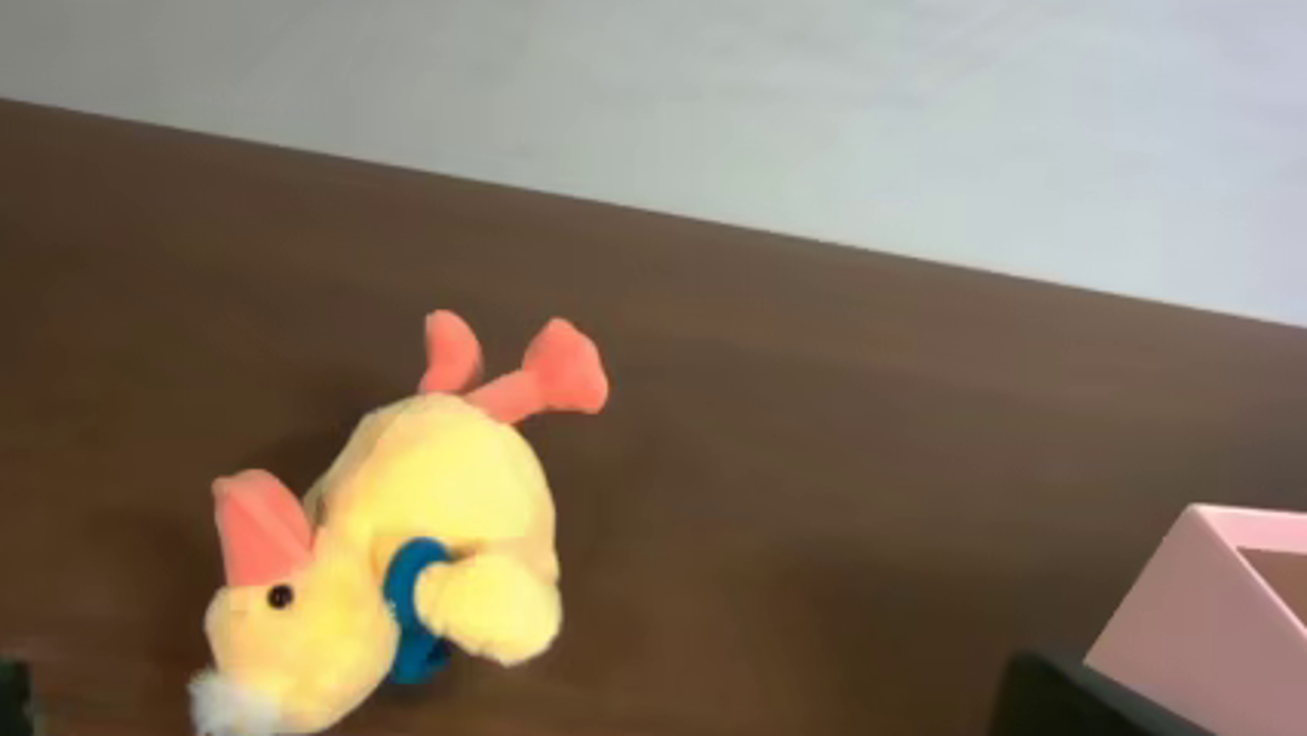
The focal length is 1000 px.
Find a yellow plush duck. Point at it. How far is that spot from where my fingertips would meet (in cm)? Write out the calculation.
Where the fingertips would meet: at (519, 707), depth ~ 9.5 cm
Yellow plush duck: at (391, 568), depth ~ 26.8 cm
Ahead = object depth - fingertip depth = 26.8 - 9.5 = 17.3 cm
Right of the fingertips ~ -3.6 cm
Down from the fingertips ~ 2.4 cm
Straight-line distance = sqrt(ahead**2 + right**2 + down**2) = sqrt(17.3**2 + (-3.6)**2 + 2.4**2) = 17.8 cm
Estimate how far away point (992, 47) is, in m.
0.556
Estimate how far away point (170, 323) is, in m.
0.436
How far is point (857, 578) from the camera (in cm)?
36.0
